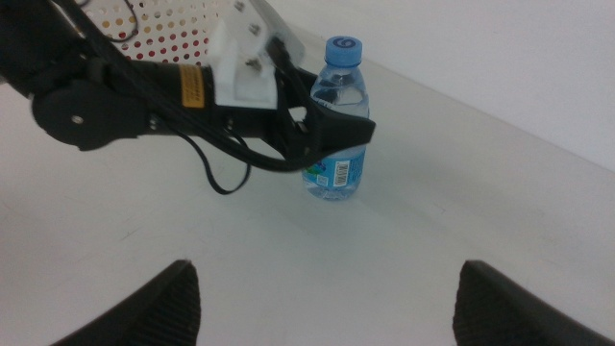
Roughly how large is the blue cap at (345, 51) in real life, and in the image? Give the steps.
Real size ≈ 2.9 cm
Edge pixels: (326, 51), (361, 51)
Apparent size = 361 − 326 = 35 px
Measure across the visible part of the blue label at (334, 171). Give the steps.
Real size ≈ 5.5 cm
Edge pixels: (306, 177), (361, 167)
Apparent size = √((361 − 306)² + (177 − 167)²) = 56 px
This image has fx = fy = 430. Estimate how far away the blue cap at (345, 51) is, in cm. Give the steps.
Depth = focal length × real size / apparent size = 430 × 2.9 / 35 = 35.6 cm
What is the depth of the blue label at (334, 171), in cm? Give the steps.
Depth = focal length × real size / apparent size = 430 × 5.5 / 56 = 42.2 cm
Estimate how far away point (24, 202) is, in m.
0.448
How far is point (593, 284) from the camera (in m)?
0.385
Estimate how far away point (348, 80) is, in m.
0.361
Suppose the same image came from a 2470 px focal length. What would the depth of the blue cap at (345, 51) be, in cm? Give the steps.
Depth = focal length × real size / apparent size = 2470 × 2.9 / 35 = 204.7 cm
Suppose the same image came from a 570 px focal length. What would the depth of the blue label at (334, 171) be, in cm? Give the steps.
Depth = focal length × real size / apparent size = 570 × 5.5 / 56 = 56.0 cm
